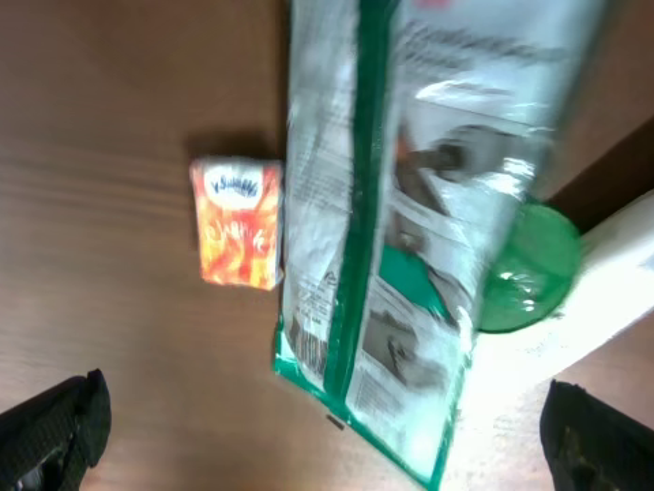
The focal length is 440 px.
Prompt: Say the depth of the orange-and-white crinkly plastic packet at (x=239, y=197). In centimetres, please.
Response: 24.7 centimetres.

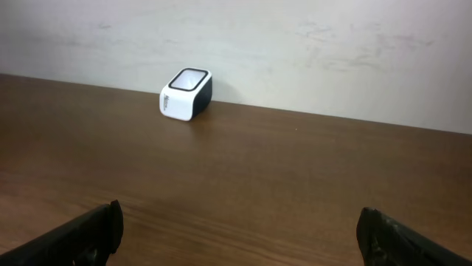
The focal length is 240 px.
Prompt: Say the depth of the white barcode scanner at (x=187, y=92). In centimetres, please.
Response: 52.7 centimetres.

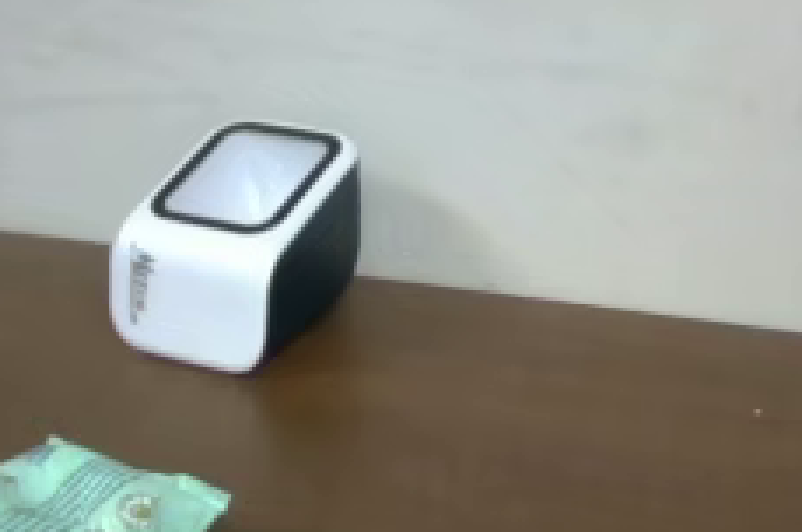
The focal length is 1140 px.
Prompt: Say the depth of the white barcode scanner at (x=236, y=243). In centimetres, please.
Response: 52.7 centimetres.

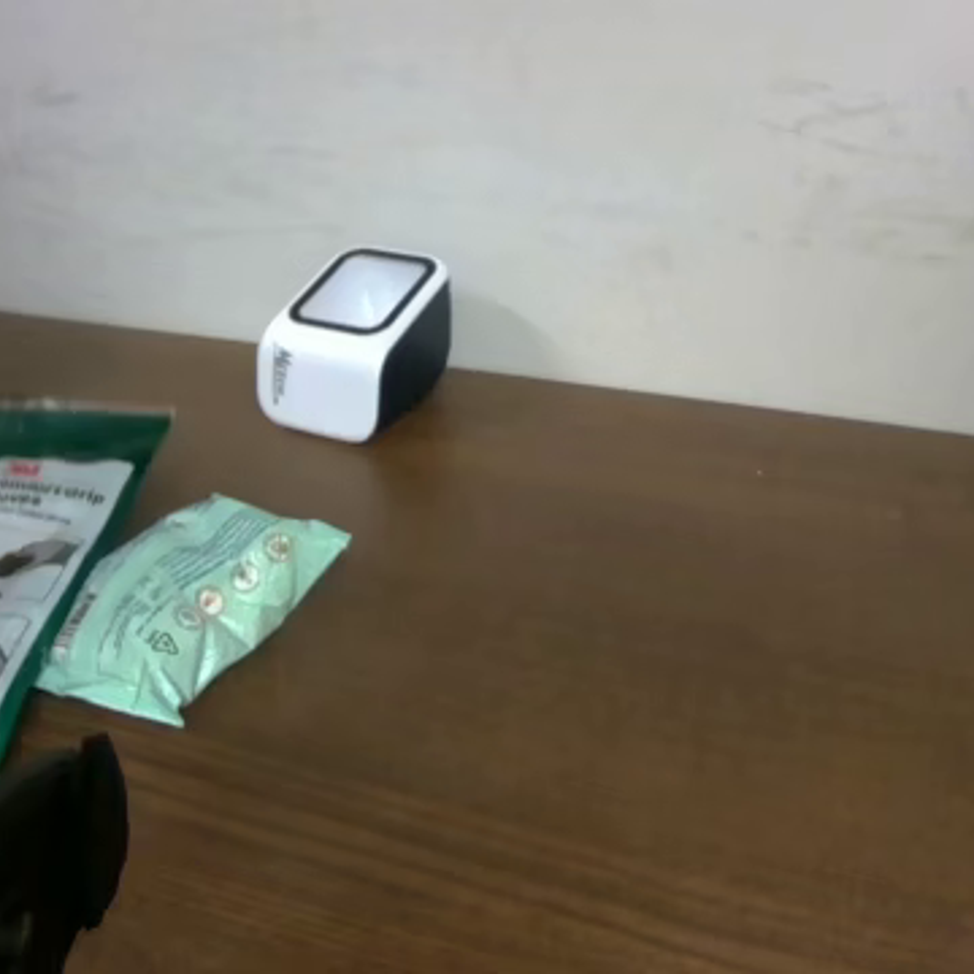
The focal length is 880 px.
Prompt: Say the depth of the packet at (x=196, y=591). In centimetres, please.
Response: 33.9 centimetres.

